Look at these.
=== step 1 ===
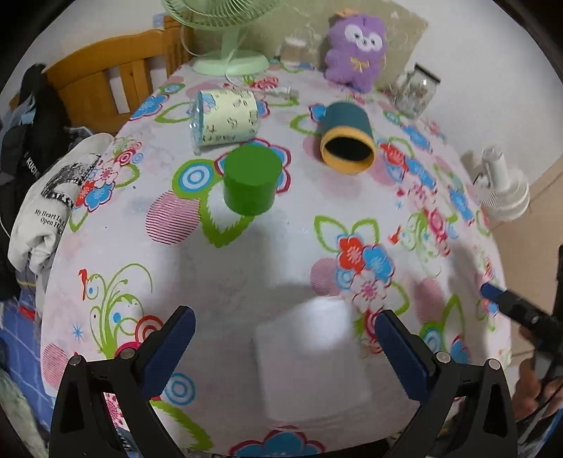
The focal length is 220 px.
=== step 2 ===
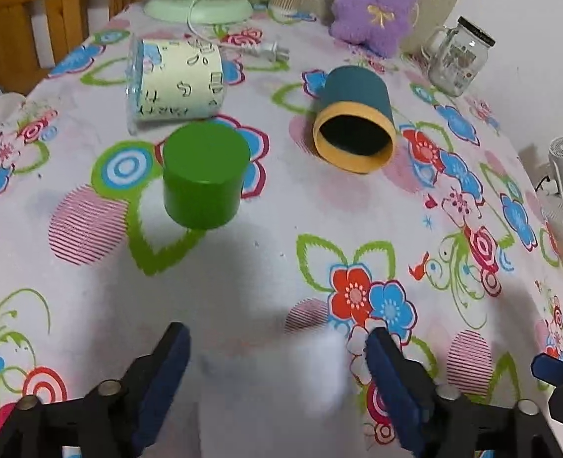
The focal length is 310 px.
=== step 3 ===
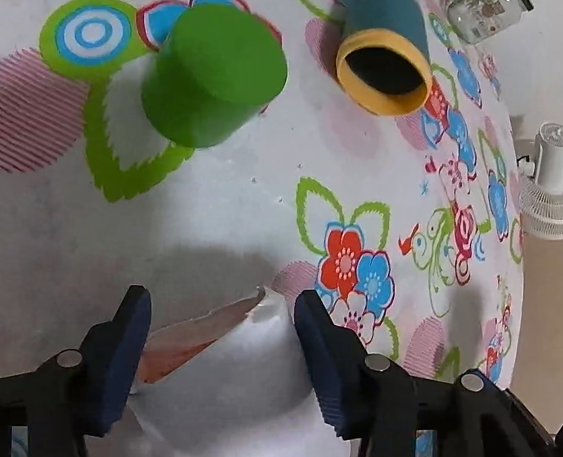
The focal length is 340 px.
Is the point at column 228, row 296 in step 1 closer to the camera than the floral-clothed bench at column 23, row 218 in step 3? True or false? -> False
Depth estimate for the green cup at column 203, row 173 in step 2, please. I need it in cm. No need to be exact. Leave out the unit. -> 16
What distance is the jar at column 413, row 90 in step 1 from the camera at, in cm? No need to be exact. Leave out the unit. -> 34
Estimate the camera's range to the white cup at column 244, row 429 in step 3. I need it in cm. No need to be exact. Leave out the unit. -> 10
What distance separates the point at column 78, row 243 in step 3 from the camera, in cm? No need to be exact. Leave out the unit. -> 12
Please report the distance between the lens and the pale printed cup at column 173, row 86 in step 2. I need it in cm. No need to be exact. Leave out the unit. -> 19
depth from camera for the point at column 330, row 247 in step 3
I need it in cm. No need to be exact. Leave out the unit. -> 19
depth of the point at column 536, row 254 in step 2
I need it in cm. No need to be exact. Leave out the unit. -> 29
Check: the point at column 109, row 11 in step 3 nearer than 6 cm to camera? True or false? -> False
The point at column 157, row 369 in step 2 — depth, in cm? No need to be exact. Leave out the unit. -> 8
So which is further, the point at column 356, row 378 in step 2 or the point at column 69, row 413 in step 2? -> point at column 356, row 378 in step 2
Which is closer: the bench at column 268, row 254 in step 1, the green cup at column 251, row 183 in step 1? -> green cup
